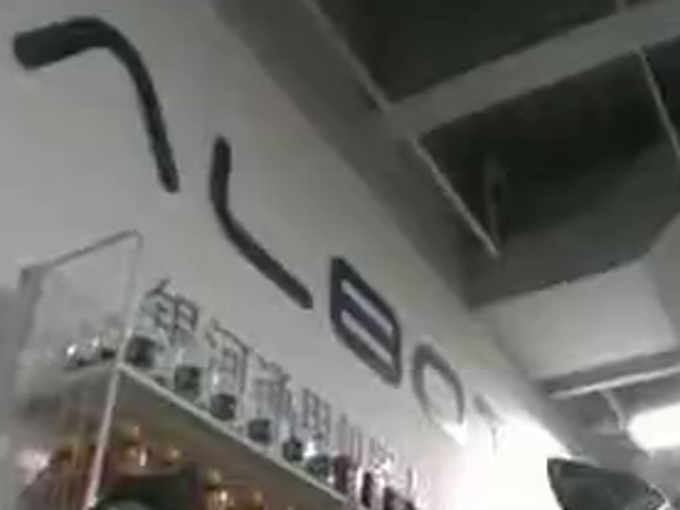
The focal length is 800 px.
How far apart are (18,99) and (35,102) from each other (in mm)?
35

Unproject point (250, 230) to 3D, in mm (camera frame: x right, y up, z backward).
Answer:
(-195, 53, -1720)

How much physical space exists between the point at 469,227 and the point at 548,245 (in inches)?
10.14

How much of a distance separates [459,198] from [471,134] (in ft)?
0.726

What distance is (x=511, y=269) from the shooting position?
2560 mm

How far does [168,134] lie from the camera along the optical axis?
5.213 ft

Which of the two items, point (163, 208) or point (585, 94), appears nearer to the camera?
point (163, 208)

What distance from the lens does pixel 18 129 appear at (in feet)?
4.157

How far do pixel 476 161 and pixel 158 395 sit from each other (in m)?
1.828

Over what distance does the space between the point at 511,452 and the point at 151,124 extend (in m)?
1.611

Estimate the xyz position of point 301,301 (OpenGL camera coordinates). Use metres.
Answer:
(-0.088, -0.106, -1.812)

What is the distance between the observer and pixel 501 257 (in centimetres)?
261.3

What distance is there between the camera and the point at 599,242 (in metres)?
2.443

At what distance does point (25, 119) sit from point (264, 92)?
76.6cm

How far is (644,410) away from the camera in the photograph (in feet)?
10.231

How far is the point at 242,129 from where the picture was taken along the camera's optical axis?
1819mm

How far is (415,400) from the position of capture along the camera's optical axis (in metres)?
2.093

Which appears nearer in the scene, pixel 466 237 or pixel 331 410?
pixel 331 410

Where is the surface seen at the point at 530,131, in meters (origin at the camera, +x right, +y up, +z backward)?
(0.608, 0.392, -2.587)

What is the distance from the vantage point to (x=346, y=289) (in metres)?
1.987
